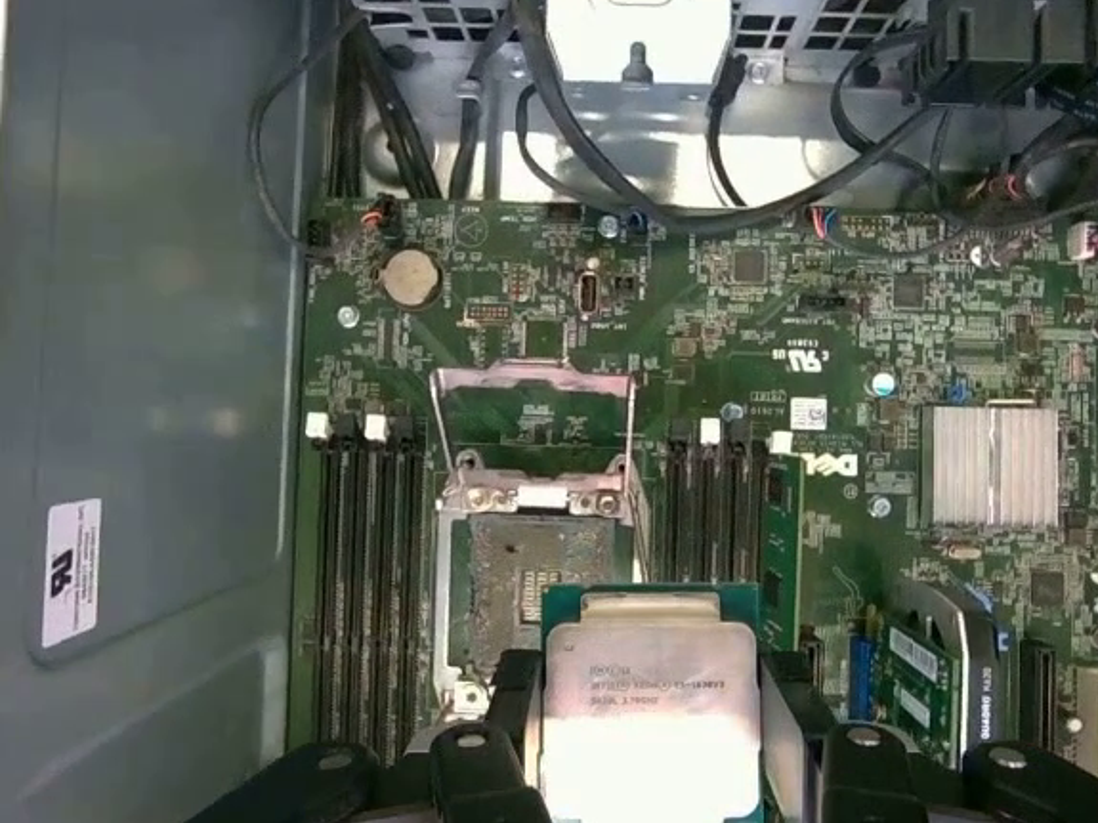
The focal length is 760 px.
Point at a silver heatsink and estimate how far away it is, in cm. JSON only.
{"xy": [990, 470], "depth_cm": 26.2}
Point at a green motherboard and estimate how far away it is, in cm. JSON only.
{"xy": [795, 365], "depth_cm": 27.4}
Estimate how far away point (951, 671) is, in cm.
20.2
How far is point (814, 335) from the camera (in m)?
0.275
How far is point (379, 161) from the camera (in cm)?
29.5
